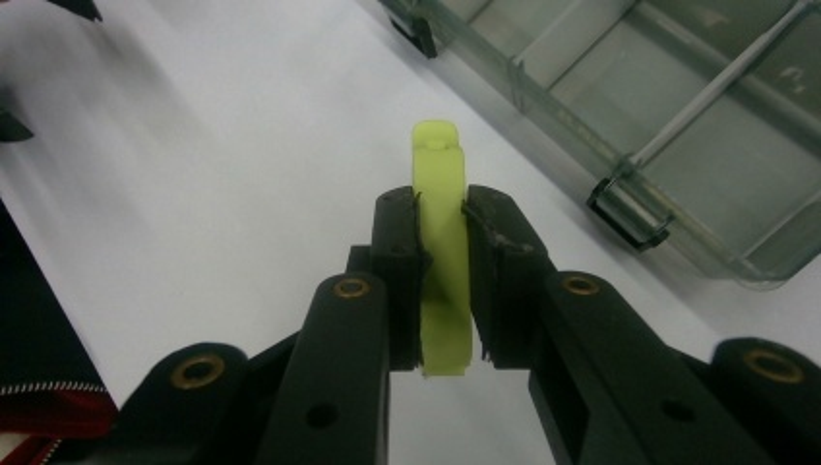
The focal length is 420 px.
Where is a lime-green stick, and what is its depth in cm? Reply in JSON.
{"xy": [436, 150], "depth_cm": 9.7}
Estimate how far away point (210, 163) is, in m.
0.222
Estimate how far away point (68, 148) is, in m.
0.256
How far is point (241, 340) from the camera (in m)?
0.202
